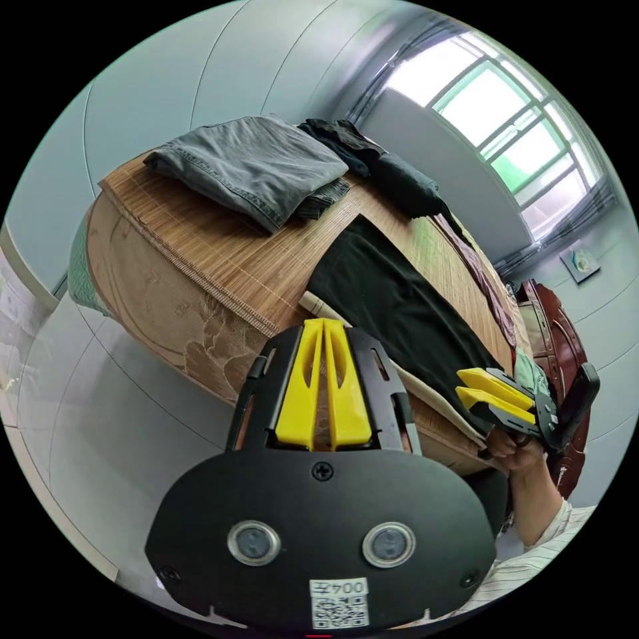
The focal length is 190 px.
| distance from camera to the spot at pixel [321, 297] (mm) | 241 |
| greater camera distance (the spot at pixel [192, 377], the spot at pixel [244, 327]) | spot at pixel [192, 377] |
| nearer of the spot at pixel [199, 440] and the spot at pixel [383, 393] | spot at pixel [383, 393] |
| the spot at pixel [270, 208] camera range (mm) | 234 |
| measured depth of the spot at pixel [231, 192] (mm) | 209 |
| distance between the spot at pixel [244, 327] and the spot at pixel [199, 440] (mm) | 727 |
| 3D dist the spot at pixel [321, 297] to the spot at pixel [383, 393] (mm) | 180 |
